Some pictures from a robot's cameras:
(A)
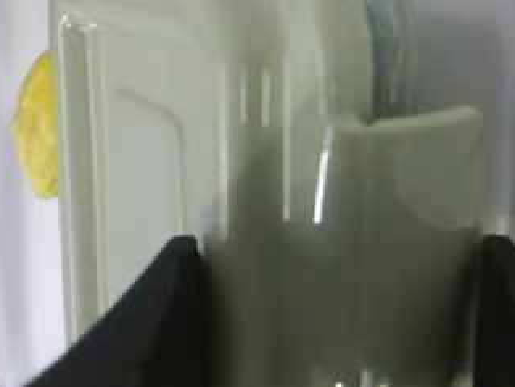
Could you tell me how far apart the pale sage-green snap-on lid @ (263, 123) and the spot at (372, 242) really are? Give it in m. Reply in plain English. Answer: About 0.020 metres, straight-line.
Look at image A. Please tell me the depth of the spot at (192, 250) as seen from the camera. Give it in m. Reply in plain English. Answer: Roughly 0.116 metres.
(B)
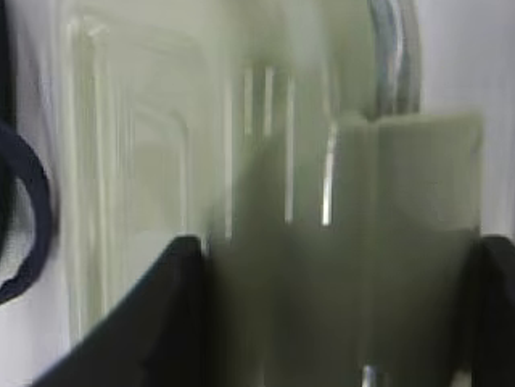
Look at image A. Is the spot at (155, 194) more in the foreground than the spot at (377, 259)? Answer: no
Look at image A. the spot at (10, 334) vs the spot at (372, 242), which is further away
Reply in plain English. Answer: It's the spot at (10, 334).
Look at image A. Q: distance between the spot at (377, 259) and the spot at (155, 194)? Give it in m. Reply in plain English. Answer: It comes to 0.047 metres.
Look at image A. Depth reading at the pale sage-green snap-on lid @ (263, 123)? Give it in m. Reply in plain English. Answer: The pale sage-green snap-on lid @ (263, 123) sits about 0.097 metres away.
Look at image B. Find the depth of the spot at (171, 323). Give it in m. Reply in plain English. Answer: Somewhere near 0.096 metres.
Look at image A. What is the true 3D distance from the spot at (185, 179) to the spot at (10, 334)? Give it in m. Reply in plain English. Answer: approx 0.448 metres
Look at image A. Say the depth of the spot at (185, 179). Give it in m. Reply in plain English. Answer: Depth: 0.115 metres.
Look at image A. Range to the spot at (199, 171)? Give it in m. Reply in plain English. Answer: 0.110 metres or so.
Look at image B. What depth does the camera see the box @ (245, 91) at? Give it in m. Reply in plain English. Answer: 0.098 metres or so.
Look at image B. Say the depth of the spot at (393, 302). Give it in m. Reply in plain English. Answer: Roughly 0.097 metres.
